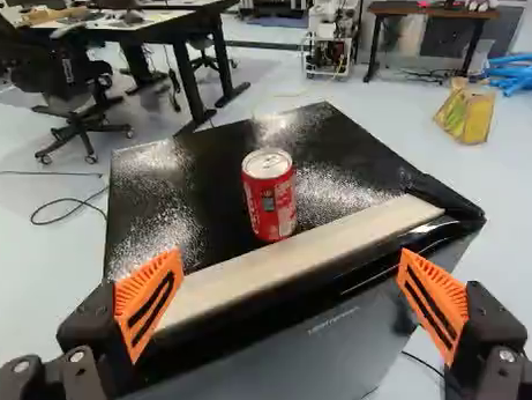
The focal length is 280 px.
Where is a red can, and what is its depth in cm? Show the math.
Pixel: (269, 215)
Edge pixels: (268, 147), (268, 242)
Apparent size = 242 - 147 = 95 px
Physical size: about 11.6 cm
Depth = focal length * physical size / apparent size = 280 * 11.6 / 95 = 34.2 cm
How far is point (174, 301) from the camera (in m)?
0.301
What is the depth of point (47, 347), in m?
0.987
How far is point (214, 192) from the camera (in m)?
0.431
